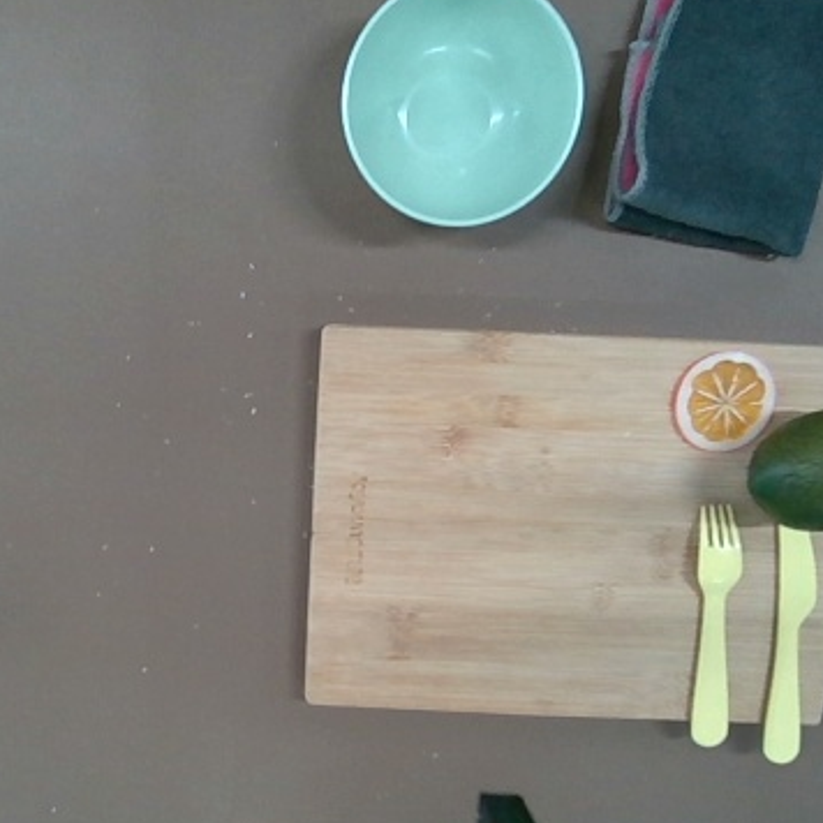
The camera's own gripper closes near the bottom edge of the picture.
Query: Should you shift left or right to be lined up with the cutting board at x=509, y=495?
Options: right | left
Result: right
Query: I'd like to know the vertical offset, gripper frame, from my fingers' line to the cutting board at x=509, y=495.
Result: 1.3 cm up
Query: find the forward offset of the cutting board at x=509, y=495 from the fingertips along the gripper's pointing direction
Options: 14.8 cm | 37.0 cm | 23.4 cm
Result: 37.0 cm
